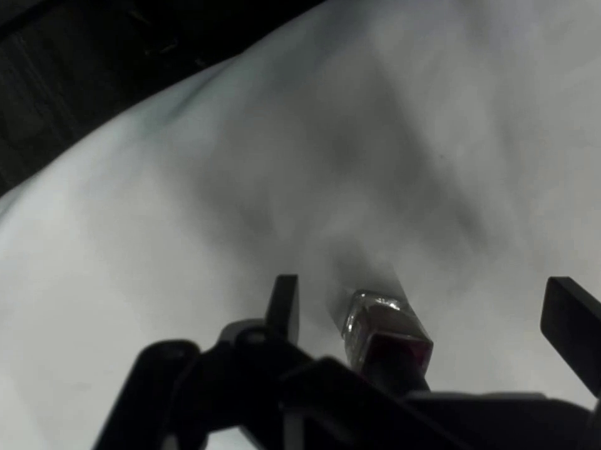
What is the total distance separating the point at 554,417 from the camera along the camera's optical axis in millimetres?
86

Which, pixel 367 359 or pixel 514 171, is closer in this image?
pixel 367 359

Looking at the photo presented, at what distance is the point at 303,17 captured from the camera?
0.617 feet

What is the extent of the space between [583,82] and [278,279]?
0.158 m

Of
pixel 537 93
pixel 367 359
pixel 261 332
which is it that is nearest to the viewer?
pixel 261 332

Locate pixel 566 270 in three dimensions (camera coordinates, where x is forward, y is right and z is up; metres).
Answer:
(0.211, 0.127, -0.022)

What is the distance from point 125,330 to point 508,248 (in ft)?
0.593

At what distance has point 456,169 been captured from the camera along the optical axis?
0.657 feet

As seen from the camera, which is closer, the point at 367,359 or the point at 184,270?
the point at 367,359

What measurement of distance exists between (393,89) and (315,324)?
0.112 metres

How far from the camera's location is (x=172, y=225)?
0.675 feet

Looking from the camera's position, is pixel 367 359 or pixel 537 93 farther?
pixel 537 93

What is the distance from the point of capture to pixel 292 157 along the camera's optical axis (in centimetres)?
19.9

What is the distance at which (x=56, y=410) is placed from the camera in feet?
0.737

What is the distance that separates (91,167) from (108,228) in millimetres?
27

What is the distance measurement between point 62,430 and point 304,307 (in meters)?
0.129

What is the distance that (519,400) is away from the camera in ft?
0.302

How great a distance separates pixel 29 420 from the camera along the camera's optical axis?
0.226 metres

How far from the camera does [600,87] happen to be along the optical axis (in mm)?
192

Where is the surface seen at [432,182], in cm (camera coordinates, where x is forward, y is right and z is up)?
(20.2, 5.9, 1.9)

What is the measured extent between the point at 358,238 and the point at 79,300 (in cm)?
12.8

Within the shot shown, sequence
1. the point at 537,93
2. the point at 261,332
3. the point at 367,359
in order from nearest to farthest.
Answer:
the point at 261,332 → the point at 367,359 → the point at 537,93

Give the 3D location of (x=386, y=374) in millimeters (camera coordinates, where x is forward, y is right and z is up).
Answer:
(158, 30, -52)
